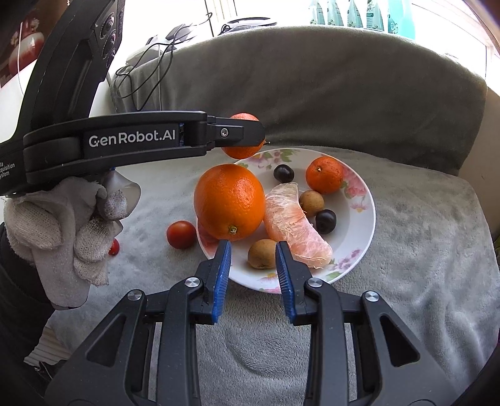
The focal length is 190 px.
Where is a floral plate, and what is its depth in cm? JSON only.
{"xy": [353, 206], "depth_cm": 17.3}
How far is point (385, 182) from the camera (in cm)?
20.8
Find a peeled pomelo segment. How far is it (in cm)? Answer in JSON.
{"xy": [285, 221], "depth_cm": 16.2}
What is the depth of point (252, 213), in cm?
14.8
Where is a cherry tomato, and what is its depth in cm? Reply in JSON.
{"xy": [181, 233], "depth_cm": 18.8}
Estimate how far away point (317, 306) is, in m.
0.061
